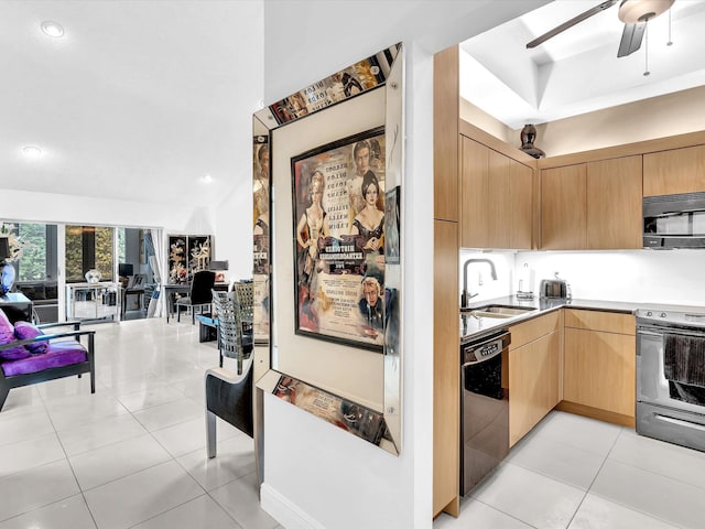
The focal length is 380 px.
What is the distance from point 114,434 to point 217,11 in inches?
156

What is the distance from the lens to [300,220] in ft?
5.83

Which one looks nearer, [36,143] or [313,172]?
[313,172]

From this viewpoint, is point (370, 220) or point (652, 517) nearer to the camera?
point (370, 220)

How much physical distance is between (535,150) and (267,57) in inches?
112

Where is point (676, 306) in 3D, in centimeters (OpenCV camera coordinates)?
(274, 36, 320)

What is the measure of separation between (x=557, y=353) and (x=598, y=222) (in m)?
1.23

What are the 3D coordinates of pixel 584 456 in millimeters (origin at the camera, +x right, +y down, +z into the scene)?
(1573, 1304, 2572)

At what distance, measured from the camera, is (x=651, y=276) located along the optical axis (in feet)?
11.2

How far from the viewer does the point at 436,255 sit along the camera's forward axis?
5.75ft

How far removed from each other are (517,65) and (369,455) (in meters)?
3.46

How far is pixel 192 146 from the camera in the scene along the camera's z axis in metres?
6.51

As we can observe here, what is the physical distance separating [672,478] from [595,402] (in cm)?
83

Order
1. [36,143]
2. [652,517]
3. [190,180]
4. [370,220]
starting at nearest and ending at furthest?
[370,220] → [652,517] → [36,143] → [190,180]

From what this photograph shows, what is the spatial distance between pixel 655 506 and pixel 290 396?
208cm

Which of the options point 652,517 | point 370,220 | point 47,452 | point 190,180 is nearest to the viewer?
point 370,220

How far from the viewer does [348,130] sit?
5.14ft

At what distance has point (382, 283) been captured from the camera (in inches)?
57.1

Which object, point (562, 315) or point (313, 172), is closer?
point (313, 172)

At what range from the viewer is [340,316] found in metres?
1.61

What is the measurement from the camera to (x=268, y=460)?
6.69 ft

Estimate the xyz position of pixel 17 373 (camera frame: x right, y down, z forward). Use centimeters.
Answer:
(-295, 95, 333)

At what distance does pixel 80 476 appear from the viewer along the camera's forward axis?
2352 mm
